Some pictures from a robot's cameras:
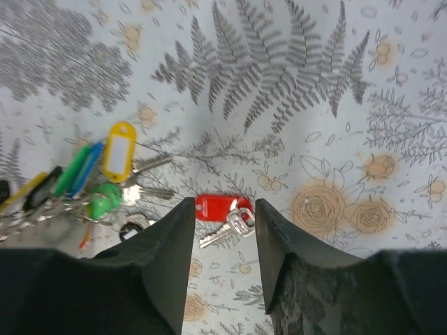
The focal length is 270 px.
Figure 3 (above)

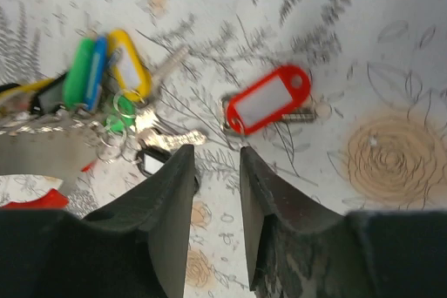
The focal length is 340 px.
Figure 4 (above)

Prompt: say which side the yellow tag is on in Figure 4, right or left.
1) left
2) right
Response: 1

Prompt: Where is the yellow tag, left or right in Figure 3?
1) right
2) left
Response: 2

